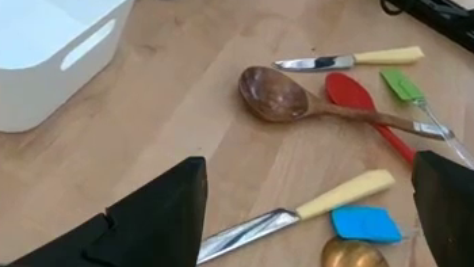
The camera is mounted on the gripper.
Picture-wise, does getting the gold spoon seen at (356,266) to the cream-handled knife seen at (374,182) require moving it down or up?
Up
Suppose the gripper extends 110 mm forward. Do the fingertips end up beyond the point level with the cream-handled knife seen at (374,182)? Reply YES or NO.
NO
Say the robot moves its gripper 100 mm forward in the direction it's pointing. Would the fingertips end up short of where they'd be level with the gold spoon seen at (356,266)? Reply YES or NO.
YES
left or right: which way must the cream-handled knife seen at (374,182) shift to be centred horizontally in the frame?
Left
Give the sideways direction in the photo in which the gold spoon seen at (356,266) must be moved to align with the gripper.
Left
